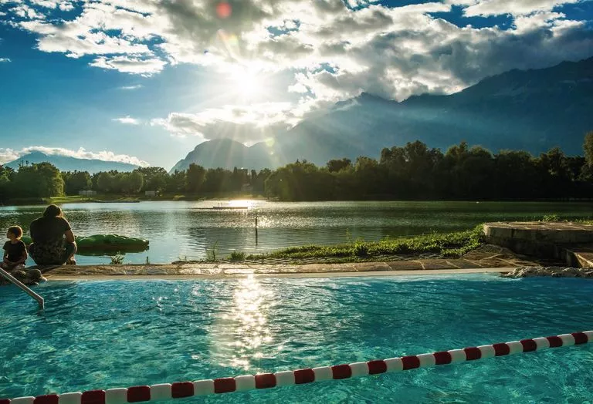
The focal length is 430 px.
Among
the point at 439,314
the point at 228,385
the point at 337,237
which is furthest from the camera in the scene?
the point at 337,237

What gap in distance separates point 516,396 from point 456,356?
1.88 metres

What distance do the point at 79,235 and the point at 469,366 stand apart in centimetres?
4144

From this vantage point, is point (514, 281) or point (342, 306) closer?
point (342, 306)

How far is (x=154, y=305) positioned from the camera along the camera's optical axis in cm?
945

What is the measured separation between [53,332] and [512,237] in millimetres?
13518

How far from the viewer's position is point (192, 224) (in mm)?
54438

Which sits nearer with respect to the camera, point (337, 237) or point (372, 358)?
point (372, 358)

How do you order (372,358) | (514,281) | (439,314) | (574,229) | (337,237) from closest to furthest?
(372,358) → (439,314) → (514,281) → (574,229) → (337,237)

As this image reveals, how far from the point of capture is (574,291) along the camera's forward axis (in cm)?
1023

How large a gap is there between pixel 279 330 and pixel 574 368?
4.72 meters

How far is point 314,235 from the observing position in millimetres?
36969

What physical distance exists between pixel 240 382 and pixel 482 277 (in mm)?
8993

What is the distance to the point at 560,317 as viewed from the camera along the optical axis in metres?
8.64

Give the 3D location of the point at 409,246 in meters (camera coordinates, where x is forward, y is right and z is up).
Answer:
(16.53, 4.30, -1.69)

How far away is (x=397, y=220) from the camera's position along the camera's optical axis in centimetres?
5384

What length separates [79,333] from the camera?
7.93 m

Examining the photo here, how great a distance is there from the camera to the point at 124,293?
1034 centimetres

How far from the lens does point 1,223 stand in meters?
56.3

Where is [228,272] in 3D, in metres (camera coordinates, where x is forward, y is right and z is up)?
(11.97, -1.88, -1.95)

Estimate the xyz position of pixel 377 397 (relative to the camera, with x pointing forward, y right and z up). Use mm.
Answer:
(5680, 1064, -2557)

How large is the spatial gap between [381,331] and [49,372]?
213 inches

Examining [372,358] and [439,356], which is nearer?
[439,356]
